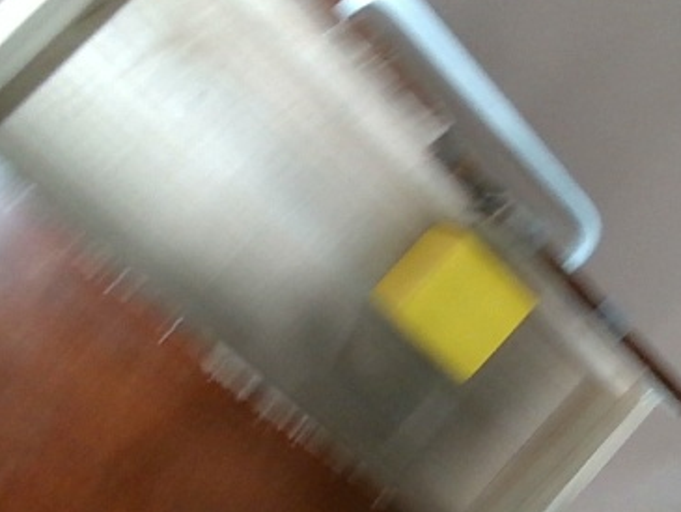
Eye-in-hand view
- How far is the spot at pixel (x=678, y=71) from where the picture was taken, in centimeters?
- 49.7 centimeters
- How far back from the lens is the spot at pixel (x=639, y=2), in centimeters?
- 48.3 centimeters
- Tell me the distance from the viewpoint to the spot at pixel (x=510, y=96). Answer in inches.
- 18.9 inches
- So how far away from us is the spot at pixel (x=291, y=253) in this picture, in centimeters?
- 34.0 centimeters
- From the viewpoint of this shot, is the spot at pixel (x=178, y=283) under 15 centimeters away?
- no
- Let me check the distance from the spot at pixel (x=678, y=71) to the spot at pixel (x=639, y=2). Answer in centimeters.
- 5.8 centimeters
